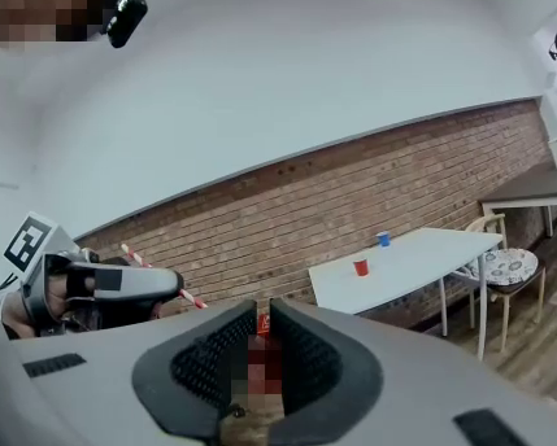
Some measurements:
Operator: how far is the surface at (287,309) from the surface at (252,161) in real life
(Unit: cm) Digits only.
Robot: 109.2
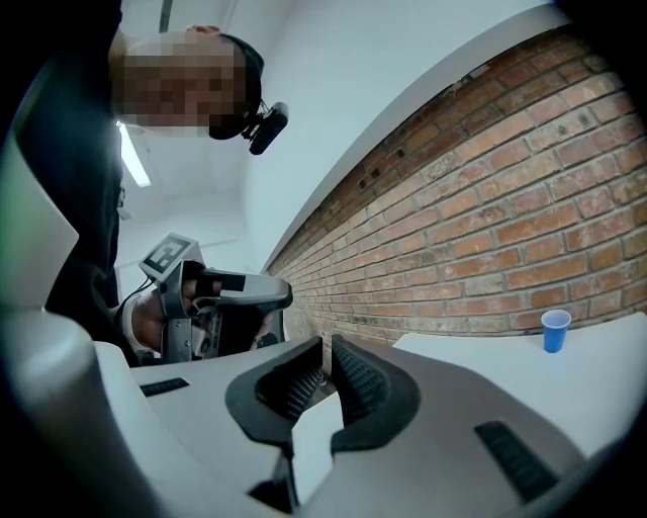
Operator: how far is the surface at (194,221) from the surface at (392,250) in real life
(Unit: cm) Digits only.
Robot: 351.6
